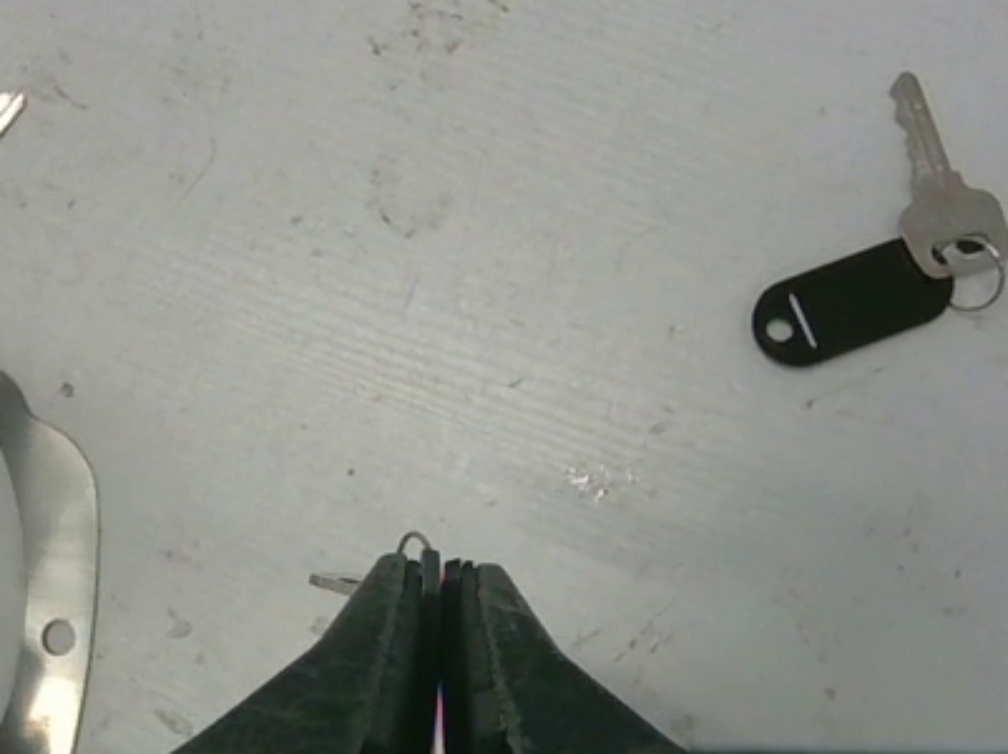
Q1. Is the black-tagged key @ (855, 300) wider than 3.3 cm across?
A1. no

Q2. What displacement of the silver key @ (951, 224), in camera-frame left/right, up/down and forward/back, would make it coincide with the black-tagged key @ (855, 300)? Answer in centimetres.
A2. left 2.3, down 1.8, back 0.1

